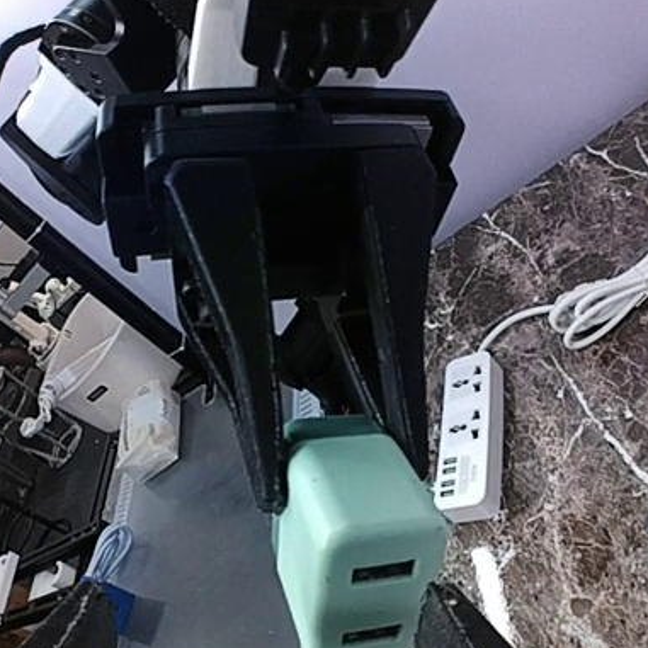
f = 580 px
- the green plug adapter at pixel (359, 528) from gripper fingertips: 2 centimeters
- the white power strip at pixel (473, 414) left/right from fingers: 18 centimeters right
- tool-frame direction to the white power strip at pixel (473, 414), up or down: down
